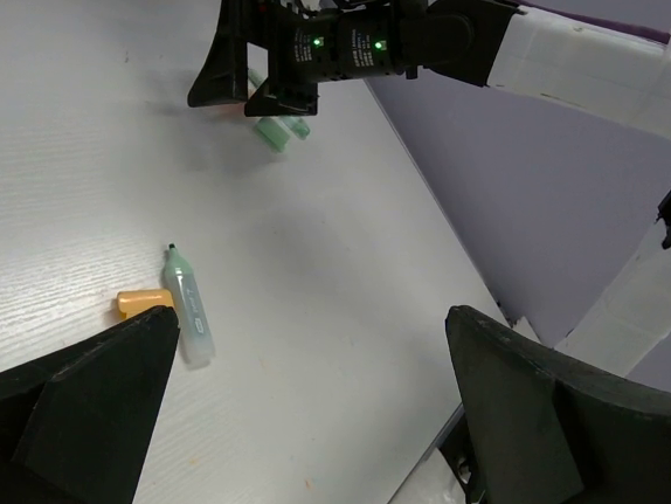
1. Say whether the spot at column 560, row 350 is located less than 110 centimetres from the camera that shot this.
yes
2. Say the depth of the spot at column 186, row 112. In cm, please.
47.4 centimetres
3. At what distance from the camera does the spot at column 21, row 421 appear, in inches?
2.9 inches
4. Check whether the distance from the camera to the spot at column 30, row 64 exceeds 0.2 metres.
yes
